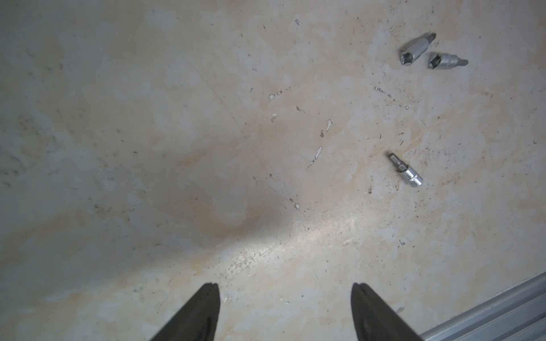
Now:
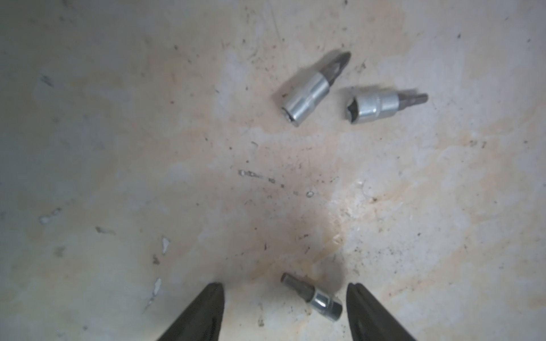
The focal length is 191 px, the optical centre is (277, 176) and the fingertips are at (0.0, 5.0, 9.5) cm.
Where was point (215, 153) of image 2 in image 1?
[364, 75]
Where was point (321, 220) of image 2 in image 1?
[411, 125]
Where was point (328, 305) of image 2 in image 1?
[414, 176]
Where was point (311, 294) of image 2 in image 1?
[405, 168]
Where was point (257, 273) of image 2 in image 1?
[373, 154]
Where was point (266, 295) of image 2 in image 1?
[376, 170]
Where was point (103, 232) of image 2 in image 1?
[299, 110]
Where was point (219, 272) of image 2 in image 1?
[353, 149]
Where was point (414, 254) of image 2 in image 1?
[456, 157]
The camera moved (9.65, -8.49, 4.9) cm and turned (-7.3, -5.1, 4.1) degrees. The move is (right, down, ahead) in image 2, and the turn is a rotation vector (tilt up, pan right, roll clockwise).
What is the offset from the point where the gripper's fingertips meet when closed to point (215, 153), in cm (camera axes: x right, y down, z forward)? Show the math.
In image 1: (364, 75)
Lens distortion: small
Without the rotation = (364, 75) rotated by (7.3, 5.1, -4.1) degrees = (385, 28)
Shift in x = 385 − 215 = 170 px
Pixels from centre = 385 − 277 = 108 px
Depth = (focal length × move right − pixels from centre × move ahead) ÷ shift = (191 × 9.65 − 108 × 4.9) ÷ 170 = (1843.15 − 529.2) ÷ 170 = 1313.95 ÷ 170 = 7.7 cm
Right of the camera = (x − centre x) × depth ÷ focal length = (215 − 277) × 7.7 ÷ 191 = -2.5 cm
Down from the camera = (y − centre y) × depth ÷ focal length = (153 − 176) × 7.7 ÷ 191 = -0.9 cm
From the fingertips = (right, down, depth) − fingertips = (-2.5, -0.9, 7.7) − (0.0, 5.0, 9.5) = (-2.5, -5.9, -1.8) cm
If I closed now, would that point be between the fingertips? no
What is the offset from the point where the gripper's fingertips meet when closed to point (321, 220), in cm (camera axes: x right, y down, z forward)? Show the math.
In image 1: (411, 125)
Lens distortion: small
Without the rotation = (411, 125) rotated by (7.3, 5.1, -4.1) degrees = (440, 82)
Shift in y = 82 − 220 = -138 px
Pixels from centre = 82 − 176 = -94 px
Depth = (focal length × move down − pixels from centre × move ahead) ÷ shift = (191 × (-8.49) − (-94) × 4.9) ÷ (-138) = (-1621.59 − (-460.6)) ÷ (-138) = -1160.99 ÷ (-138) = 8.4 cm
Right of the camera ≈ 2.0 cm
Down from the camera ≈ 1.8 cm
From the fingertips = (right, down, depth) − fingertips = (2.0, 1.8, 8.4) − (0.0, 5.0, 9.5) = (2.0, -3.2, -1.1) cm
If I closed now, would that point be between the fingertips? no
